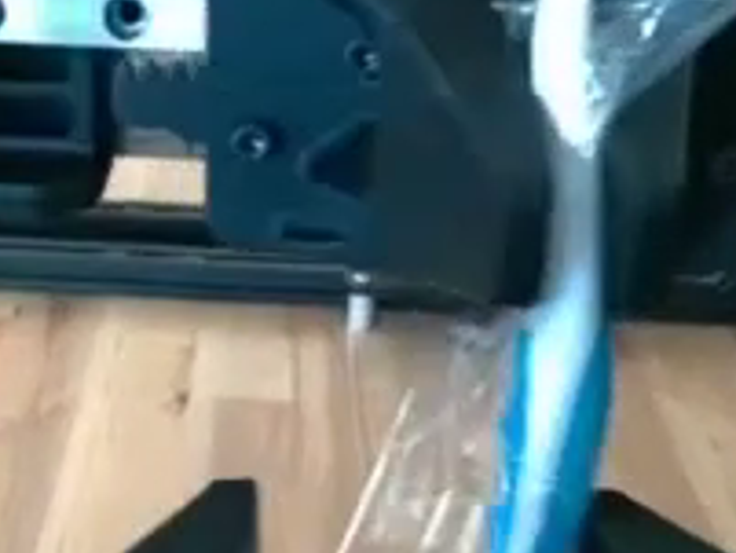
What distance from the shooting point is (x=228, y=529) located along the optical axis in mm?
93

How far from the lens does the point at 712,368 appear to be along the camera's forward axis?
58.2 cm

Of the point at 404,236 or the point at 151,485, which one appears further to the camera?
the point at 151,485

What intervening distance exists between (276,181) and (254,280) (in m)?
0.442

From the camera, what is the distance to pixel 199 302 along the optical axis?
23.56 inches

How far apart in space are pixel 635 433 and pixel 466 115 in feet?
1.445

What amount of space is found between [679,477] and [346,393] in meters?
0.147

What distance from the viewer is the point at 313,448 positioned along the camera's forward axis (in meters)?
0.490

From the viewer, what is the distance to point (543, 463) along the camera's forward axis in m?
0.096

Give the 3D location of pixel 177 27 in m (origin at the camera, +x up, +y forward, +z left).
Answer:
(0.035, 0.169, 0.027)

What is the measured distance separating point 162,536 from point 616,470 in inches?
16.78

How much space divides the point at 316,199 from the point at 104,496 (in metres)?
0.317

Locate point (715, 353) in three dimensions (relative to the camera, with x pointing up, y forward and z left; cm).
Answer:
(-3.9, 59.7, -17.2)

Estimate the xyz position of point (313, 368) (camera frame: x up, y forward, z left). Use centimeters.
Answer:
(-4.3, 54.9, 2.6)

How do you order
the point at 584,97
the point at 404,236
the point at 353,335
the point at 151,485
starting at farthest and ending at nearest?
the point at 353,335 → the point at 151,485 → the point at 404,236 → the point at 584,97

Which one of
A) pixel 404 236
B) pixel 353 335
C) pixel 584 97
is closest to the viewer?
pixel 584 97

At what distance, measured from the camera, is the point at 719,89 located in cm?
15.8

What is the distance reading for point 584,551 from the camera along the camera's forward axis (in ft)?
0.325

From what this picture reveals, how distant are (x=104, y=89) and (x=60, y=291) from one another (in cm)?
42.8

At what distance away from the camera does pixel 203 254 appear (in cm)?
60.6

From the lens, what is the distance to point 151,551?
0.088 meters

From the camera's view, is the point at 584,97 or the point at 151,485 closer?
the point at 584,97
